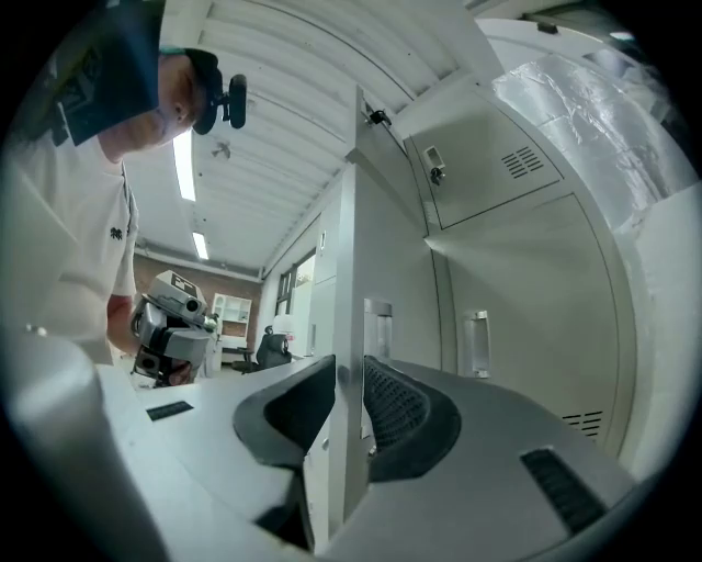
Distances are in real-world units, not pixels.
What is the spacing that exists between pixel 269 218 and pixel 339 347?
2990 millimetres

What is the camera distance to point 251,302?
4.41 m

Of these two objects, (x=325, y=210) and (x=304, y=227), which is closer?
(x=325, y=210)

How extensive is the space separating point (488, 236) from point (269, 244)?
379.6cm

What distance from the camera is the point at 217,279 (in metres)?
3.98

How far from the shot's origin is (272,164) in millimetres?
1586

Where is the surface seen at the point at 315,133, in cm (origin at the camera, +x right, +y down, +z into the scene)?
(-33.4, -140.6, 128.7)

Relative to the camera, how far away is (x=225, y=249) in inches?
137.72

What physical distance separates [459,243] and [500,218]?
0.09m

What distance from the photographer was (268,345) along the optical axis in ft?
4.82

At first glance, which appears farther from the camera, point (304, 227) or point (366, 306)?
point (304, 227)

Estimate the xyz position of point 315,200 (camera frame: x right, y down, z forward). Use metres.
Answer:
(-0.485, -1.097, 2.179)

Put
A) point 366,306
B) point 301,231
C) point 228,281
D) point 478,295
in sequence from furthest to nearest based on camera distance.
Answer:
point 228,281, point 301,231, point 478,295, point 366,306

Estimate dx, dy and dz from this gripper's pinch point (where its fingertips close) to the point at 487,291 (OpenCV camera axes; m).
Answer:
(0.228, -0.032, 0.115)

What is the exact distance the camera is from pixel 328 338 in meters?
0.58

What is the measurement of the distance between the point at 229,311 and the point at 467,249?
5228mm

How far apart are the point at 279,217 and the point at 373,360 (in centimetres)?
292.7

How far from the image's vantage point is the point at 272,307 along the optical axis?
4013 mm

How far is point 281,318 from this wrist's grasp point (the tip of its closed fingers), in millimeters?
1935

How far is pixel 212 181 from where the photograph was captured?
166.2 centimetres

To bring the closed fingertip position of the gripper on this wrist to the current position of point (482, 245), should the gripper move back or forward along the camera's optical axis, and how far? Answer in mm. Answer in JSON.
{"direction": "forward", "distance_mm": 140}

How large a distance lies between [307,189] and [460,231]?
2.17 meters

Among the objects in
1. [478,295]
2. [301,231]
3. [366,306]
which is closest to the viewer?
[366,306]

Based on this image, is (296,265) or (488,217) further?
(296,265)

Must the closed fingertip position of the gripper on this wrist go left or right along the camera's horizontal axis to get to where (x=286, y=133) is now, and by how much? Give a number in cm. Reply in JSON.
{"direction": "left", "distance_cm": 60.9}

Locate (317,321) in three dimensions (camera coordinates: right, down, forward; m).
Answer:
(-0.135, 0.178, 0.671)

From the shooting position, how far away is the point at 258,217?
2.52m
